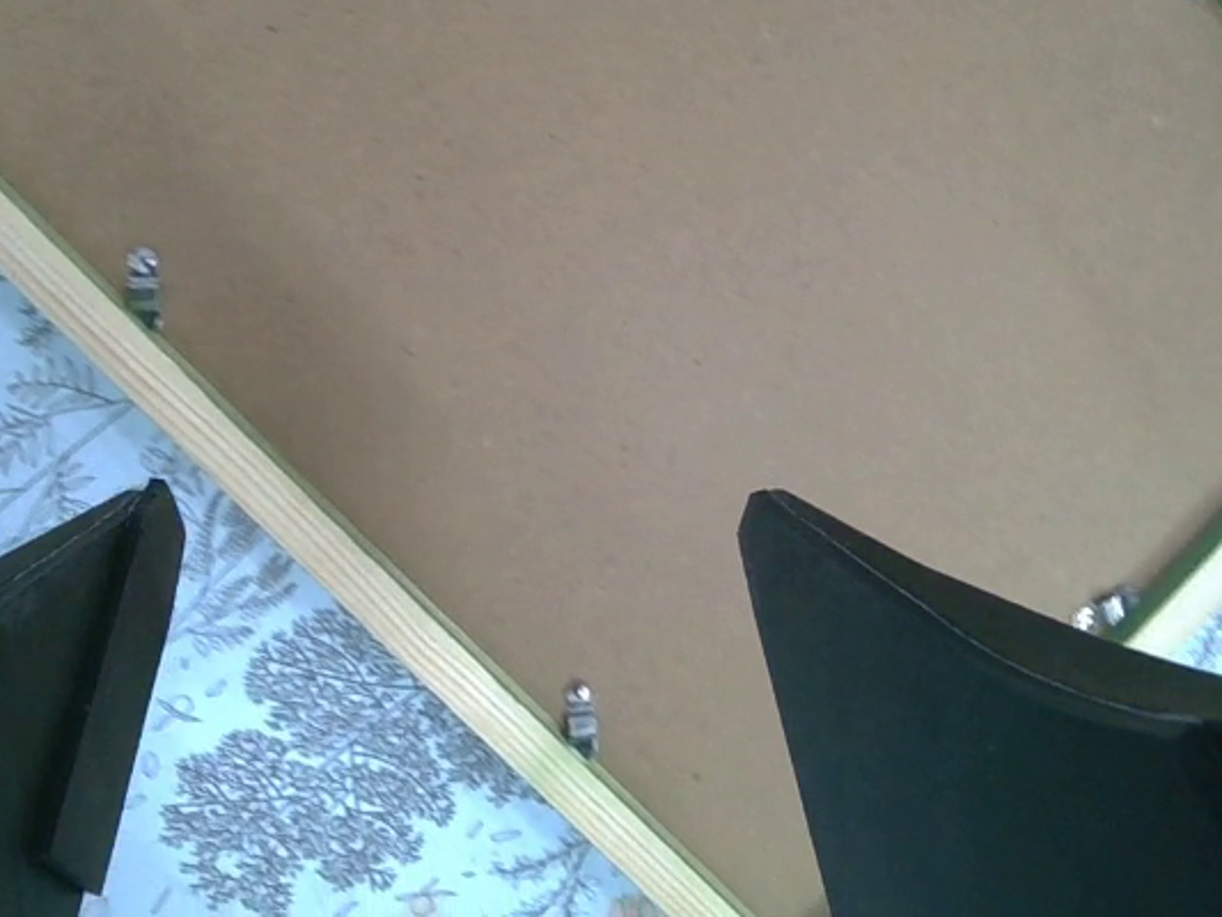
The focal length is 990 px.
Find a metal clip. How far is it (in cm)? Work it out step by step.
Location: (581, 711)
Endpoints: (581, 682), (581, 755)
Apparent size = 755 - 682 = 73 px
Physical size: about 2.3 cm
Distance = focal length * physical size / apparent size = 990 * 2.3 / 73 = 31.2 cm
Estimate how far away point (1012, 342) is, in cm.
30.7
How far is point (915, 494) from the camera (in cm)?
30.8
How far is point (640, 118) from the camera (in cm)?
28.3
